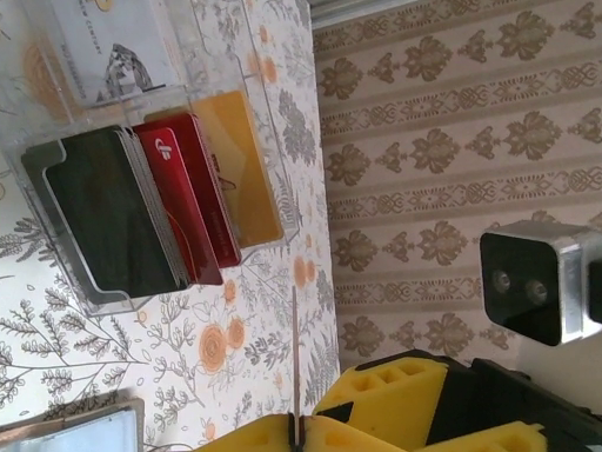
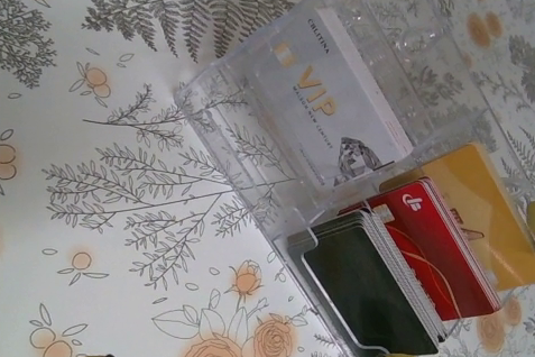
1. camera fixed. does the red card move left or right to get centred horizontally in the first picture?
Right.
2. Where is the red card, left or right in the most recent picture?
Right.
